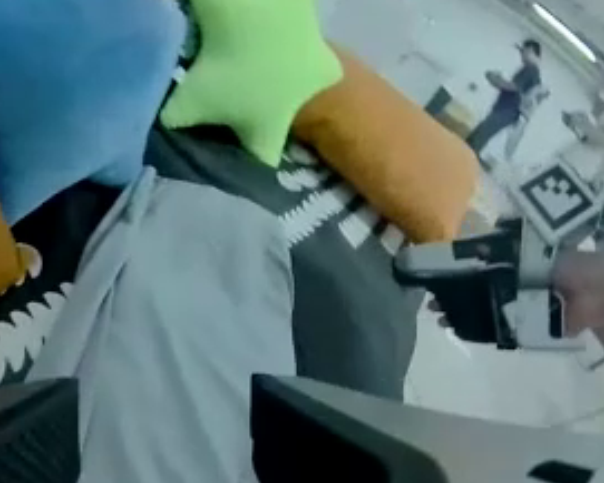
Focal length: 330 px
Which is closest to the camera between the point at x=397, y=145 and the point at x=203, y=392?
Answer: the point at x=203, y=392
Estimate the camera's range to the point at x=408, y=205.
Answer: roughly 632 mm
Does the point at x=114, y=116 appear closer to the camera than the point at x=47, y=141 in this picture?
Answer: no
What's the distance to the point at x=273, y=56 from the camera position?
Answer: roughly 484 mm
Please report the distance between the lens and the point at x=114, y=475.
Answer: roughly 178 mm
